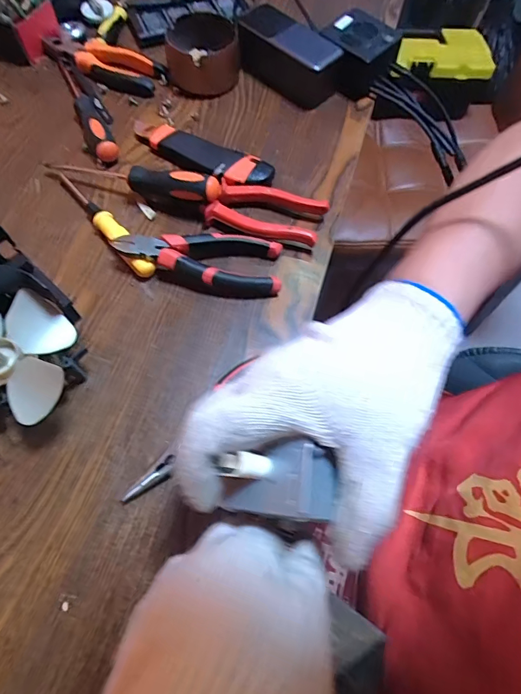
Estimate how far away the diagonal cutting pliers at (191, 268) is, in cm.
40.9
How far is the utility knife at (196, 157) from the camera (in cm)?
47.0
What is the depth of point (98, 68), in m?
0.514
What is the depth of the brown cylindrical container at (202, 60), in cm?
51.7
